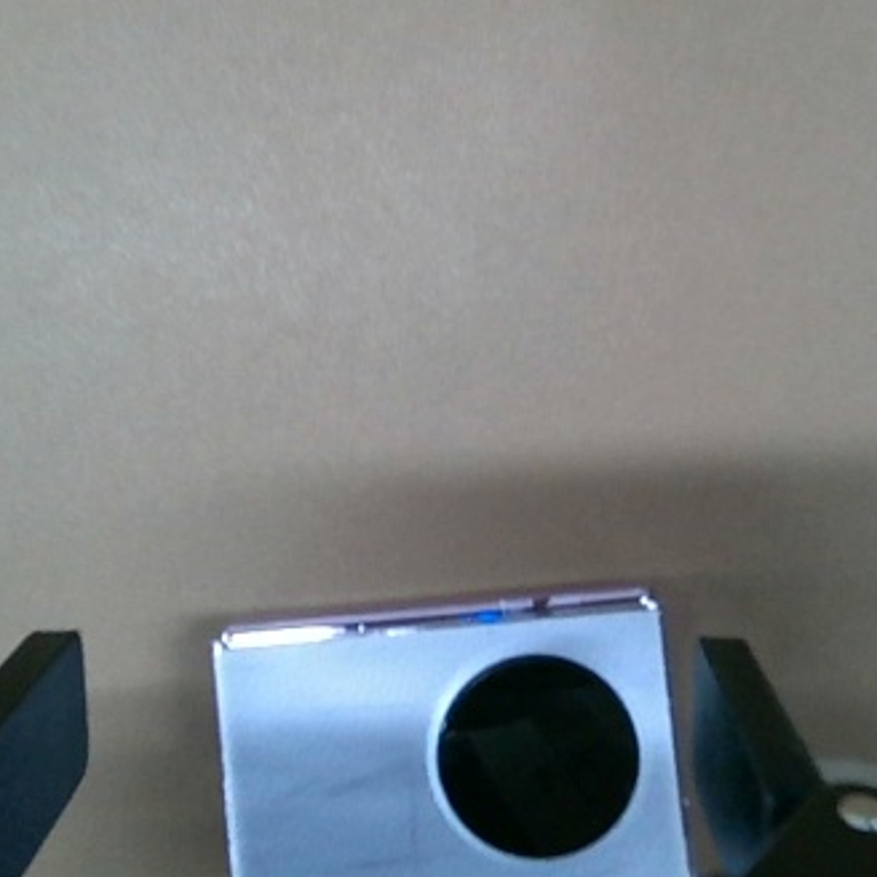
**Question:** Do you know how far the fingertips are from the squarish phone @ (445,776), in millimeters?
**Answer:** Close to 23 millimeters.

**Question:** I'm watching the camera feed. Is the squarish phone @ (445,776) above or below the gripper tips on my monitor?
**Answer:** In the image, the squarish phone @ (445,776) is below the gripper tips.

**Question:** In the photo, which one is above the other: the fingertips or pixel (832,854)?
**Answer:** In the photo, the fingertips are above pixel (832,854).

